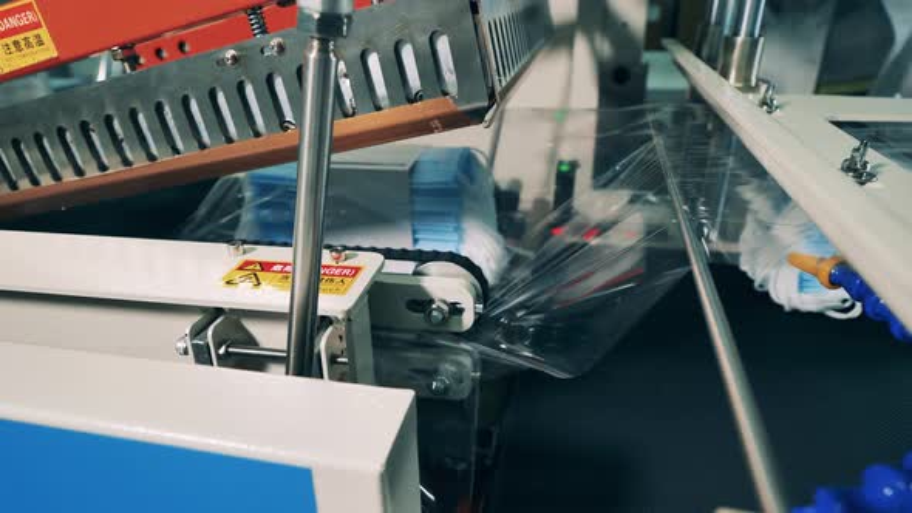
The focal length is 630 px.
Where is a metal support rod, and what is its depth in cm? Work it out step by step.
Position in the image: (311, 201)
Edges: (299, 374), (320, 37)
Apparent size = √((320 − 299)² + (374 − 37)²) = 338 px
Actual size ≈ 22.0 cm
Depth = focal length × actual size / apparent size = 630 × 22.0 / 338 = 41.0 cm
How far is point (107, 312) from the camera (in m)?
0.579
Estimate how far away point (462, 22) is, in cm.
54.5
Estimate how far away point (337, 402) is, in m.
0.433
